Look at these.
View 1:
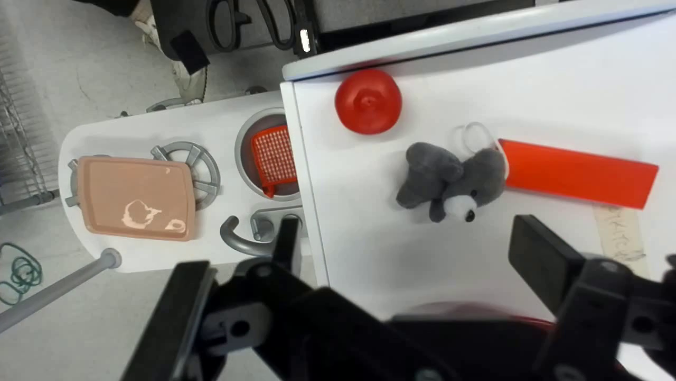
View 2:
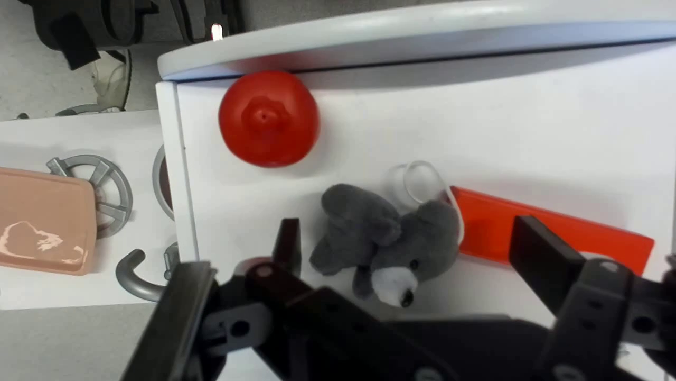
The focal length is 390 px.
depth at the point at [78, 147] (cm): 57
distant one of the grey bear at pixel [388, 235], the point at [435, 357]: grey bear at pixel [388, 235]
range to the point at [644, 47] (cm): 18
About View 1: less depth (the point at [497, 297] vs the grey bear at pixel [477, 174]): grey bear at pixel [477, 174]
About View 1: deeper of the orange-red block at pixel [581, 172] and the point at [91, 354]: point at [91, 354]
